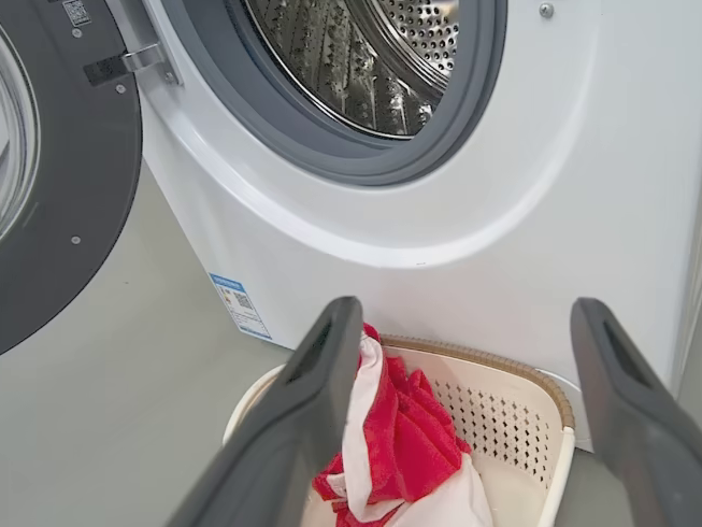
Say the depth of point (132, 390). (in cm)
81.5 centimetres
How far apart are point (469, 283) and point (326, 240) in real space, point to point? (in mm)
167 millimetres
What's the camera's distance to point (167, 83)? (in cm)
55.5 centimetres
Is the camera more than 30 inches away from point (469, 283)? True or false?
false
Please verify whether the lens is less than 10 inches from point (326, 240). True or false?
false
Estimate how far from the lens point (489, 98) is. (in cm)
34.9 centimetres
